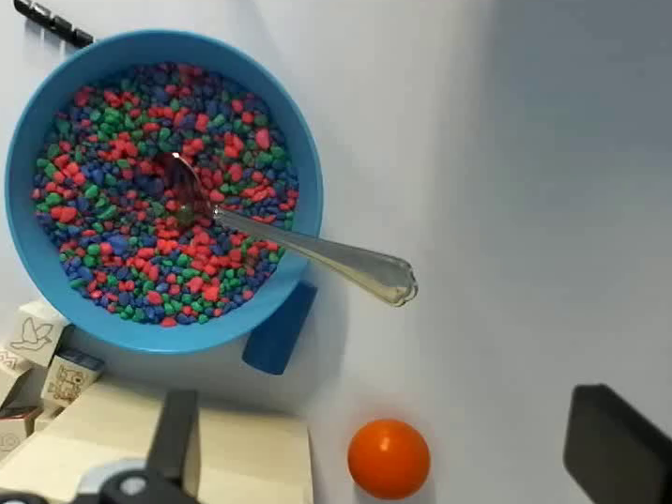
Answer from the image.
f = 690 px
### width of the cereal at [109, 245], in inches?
approx. 5.8 in

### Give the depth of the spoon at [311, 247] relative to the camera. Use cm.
approx. 35.4 cm

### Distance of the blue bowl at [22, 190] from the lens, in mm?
approx. 399 mm

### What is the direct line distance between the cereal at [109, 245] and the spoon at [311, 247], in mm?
approx. 132 mm

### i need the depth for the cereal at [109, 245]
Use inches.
approx. 16.3 in

